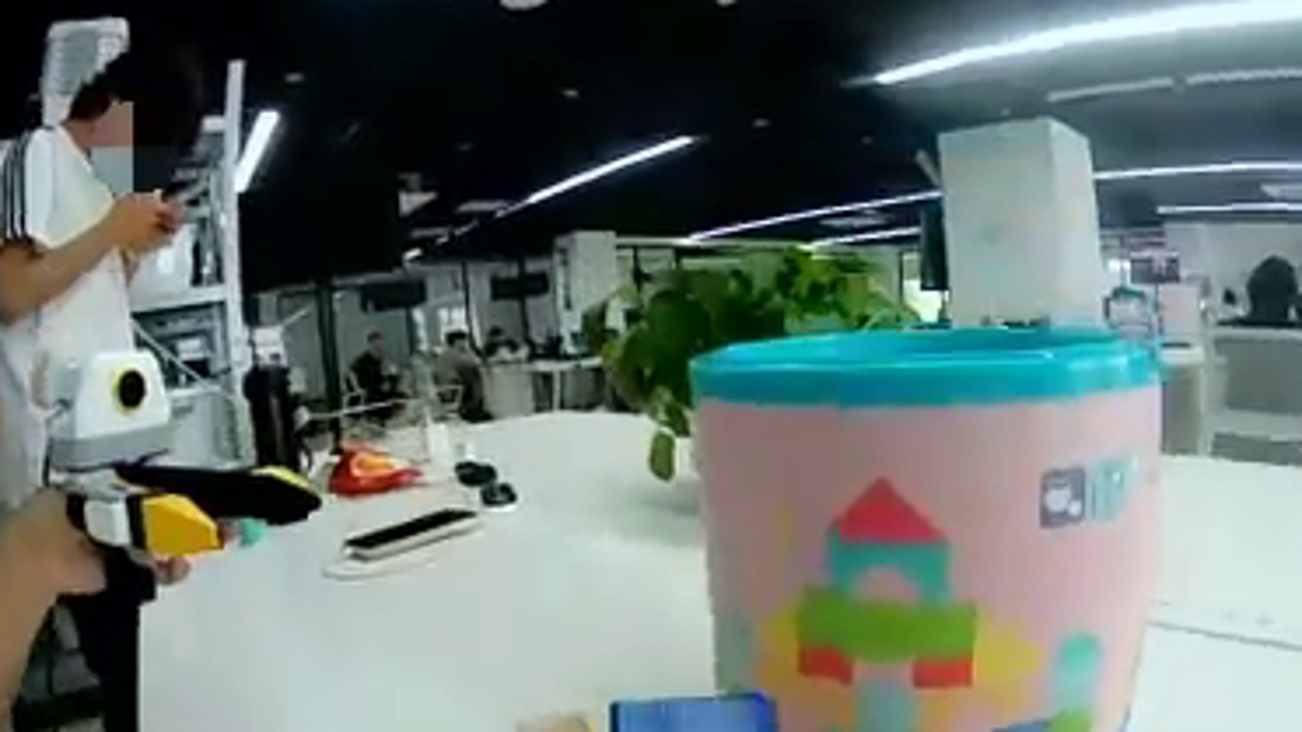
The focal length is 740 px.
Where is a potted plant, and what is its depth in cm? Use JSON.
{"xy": [698, 306], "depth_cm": 71.1}
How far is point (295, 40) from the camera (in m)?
3.083
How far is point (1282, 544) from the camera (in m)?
0.508
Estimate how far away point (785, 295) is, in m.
0.748
